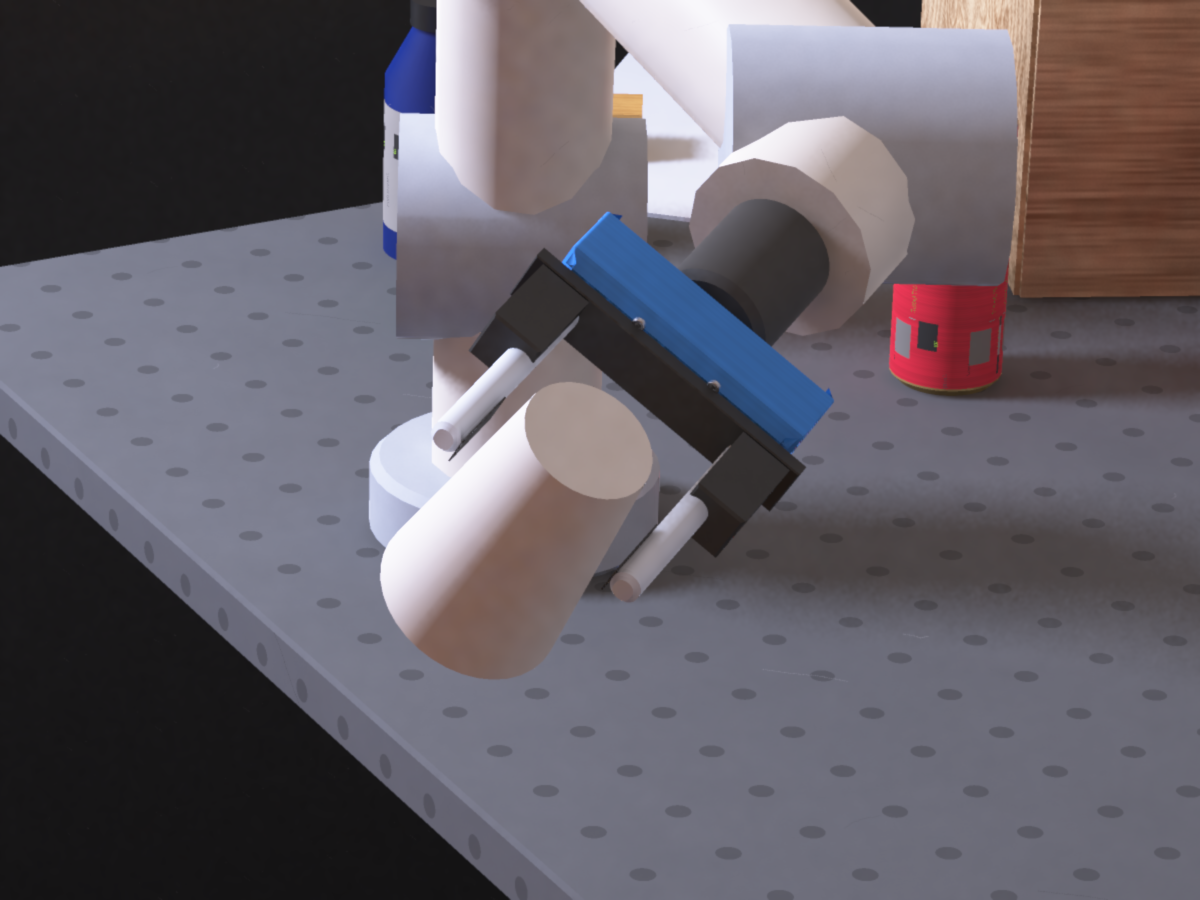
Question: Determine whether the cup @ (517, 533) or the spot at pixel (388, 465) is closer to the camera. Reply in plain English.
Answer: The closer one is the cup @ (517, 533).

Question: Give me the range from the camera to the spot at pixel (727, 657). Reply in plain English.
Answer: It's about 1.96 m away.

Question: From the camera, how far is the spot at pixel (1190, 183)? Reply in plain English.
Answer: It's 2.32 m away.

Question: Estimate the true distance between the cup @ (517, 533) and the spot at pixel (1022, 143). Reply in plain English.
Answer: I get 0.80 m.

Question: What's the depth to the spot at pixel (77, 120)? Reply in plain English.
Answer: Estimated at 2.72 m.

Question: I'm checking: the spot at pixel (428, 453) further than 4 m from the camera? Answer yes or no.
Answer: no

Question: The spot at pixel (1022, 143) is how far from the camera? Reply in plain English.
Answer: 2.31 m or so.

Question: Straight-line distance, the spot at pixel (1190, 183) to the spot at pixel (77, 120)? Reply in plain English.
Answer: Straight line: 0.71 m.

